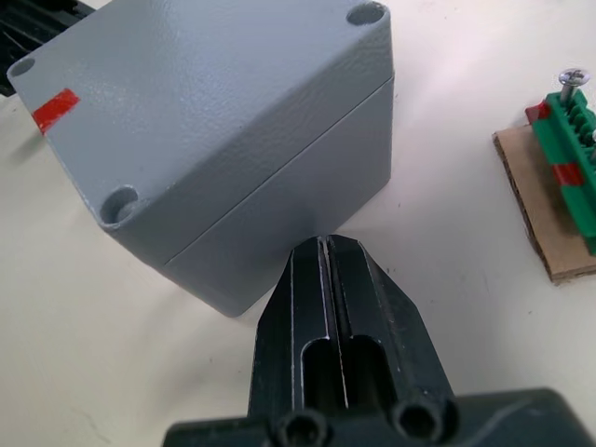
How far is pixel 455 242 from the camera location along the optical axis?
0.104 meters

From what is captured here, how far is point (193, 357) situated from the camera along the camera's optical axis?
10.1cm

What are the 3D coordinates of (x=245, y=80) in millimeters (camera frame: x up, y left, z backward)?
(26, 10, -66)

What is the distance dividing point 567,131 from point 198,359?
11.9cm

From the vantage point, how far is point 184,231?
6.7 cm

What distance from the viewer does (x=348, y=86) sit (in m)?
0.069

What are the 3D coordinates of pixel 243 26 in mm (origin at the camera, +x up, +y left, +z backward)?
(40, 11, -74)

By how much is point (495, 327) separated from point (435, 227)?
3.1 cm

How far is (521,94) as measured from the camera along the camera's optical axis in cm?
12.7

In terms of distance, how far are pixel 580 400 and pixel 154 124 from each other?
0.355 ft

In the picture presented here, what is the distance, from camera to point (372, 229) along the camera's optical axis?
0.362ft

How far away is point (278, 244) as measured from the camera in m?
0.088

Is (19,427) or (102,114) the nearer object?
(102,114)

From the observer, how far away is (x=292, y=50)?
67mm

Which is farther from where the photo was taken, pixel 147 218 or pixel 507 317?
pixel 507 317

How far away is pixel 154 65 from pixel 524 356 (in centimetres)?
10.8

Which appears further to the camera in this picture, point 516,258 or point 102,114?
point 516,258

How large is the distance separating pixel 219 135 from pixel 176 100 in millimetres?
15

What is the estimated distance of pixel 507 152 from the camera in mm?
112

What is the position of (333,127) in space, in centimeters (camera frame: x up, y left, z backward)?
(1.9, -0.7, -7.4)

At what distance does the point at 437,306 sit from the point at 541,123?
0.063m
